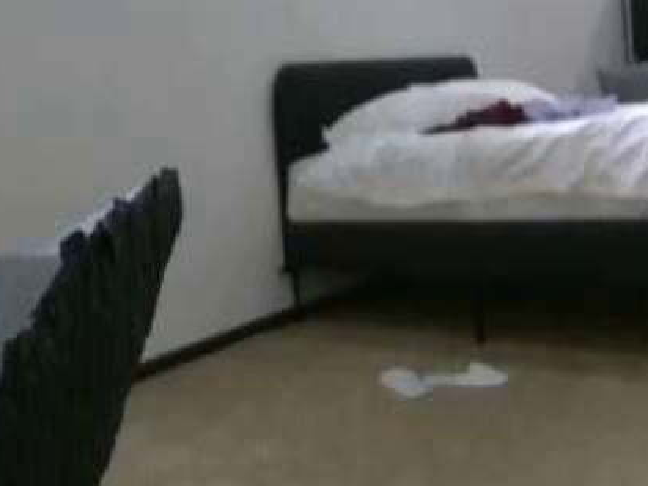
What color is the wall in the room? The wall is a pale, whitish grey.
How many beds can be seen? One bed can be seen.
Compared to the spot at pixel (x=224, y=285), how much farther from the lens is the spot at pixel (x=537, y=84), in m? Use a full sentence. The depth offset of the spot at pixel (x=537, y=84) relative to the spot at pixel (x=224, y=285) is 1.55 metres.
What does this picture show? A blurry view of a room with a dark-framed bed with white bedding against a pale wall, something white on the tan floor, and a dark ridged object in the left foreground.
